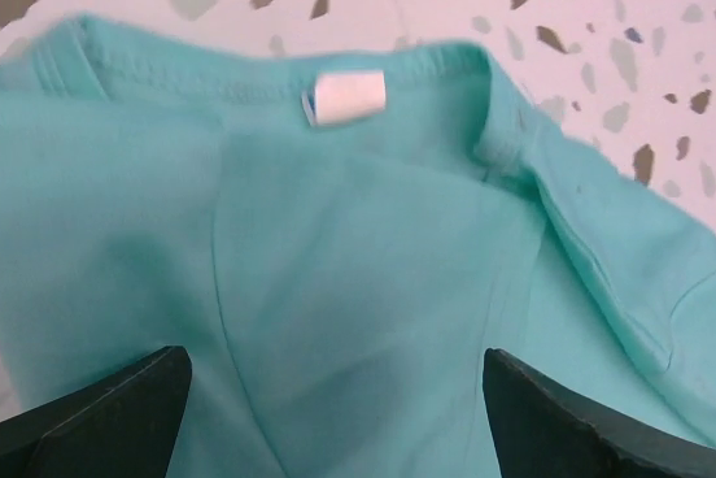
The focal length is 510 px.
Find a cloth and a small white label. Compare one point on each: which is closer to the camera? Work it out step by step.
Cloth: at (144, 195), depth ≈ 14.4 cm
Small white label: at (341, 98), depth ≈ 17.5 cm
Compare the depths: 14.4 < 17.5
Closer: cloth
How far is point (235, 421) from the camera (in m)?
0.159
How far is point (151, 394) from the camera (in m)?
0.119
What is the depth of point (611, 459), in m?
0.074
